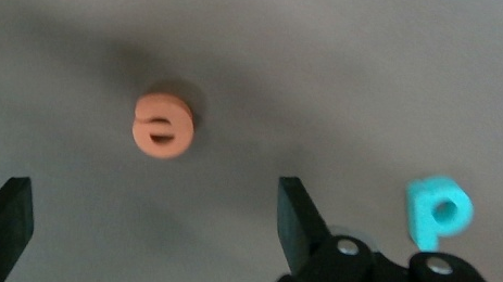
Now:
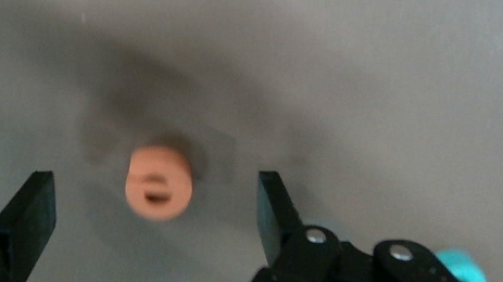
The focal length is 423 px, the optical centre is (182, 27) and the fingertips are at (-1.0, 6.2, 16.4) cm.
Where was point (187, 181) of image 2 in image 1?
[188, 123]
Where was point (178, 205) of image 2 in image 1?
[181, 144]
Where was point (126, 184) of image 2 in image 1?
[133, 126]
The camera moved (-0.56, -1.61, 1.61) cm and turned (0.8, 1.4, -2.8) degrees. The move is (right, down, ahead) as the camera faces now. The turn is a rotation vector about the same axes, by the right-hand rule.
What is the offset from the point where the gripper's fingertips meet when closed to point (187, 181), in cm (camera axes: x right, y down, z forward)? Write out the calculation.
Same point in image 1: (188, 123)
Lens distortion: small
With the camera's turn undone = (188, 123) rotated by (-0.8, -1.4, 2.8) degrees = (173, 129)
Parallax in y = 129 - 181 = -52 px
Pixels from centre = 129 - 27 = 102 px
Depth = (focal length × move down - pixels from centre × move ahead) / parallax = (423 × (-1.61) - 102 × 1.61) / (-52) = (-681.03 - 164.22) / (-52) = -845.25 / (-52) = 16.3 cm
Right of the camera = (x - centre x) × depth / focal length = (187 - 182) × 16.3 / 423 = 0.2 cm
Down from the camera = (y - centre y) × depth / focal length = (181 - 27) × 16.3 / 423 = 5.9 cm
From the fingertips = (right, down, depth) - fingertips = (0.2, 5.9, 16.3) - (-1.0, 6.2, 16.4) = (1.2, -0.3, -0.1) cm
Between the fingers? yes
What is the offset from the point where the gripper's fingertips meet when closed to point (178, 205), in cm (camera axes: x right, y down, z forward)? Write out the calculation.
Same point in image 1: (181, 144)
Lens distortion: small
With the camera's turn undone = (181, 144) rotated by (-0.8, -1.4, 2.8) degrees = (165, 150)
Parallax in y = 150 - 205 = -55 px
Pixels from centre = 150 - 27 = 123 px
Depth = (focal length × move down - pixels from centre × move ahead) / parallax = (423 × (-1.61) - 123 × 1.61) / (-55) = (-681.03 - 198.03) / (-55) = -879.06 / (-55) = 16.0 cm
Right of the camera = (x - centre x) × depth / focal length = (178 - 182) × 16.0 / 423 = -0.2 cm
Down from the camera = (y - centre y) × depth / focal length = (205 - 27) × 16.0 / 423 = 6.7 cm
From the fingertips = (right, down, depth) - fingertips = (-0.2, 6.7, 16.0) - (-1.0, 6.2, 16.4) = (0.8, 0.5, -0.4) cm
Between the fingers? yes
